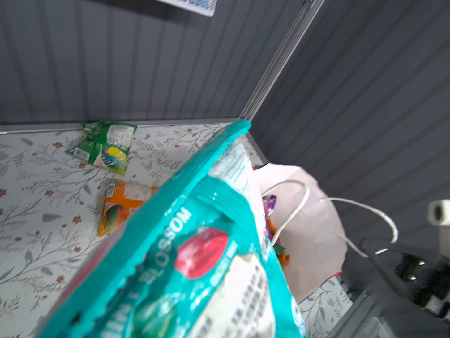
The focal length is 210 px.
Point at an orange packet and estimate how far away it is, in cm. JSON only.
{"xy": [126, 194], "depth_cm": 47.0}
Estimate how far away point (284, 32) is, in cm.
66.9
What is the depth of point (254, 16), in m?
0.576
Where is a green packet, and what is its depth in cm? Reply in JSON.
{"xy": [104, 148], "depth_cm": 49.6}
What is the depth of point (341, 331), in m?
0.547
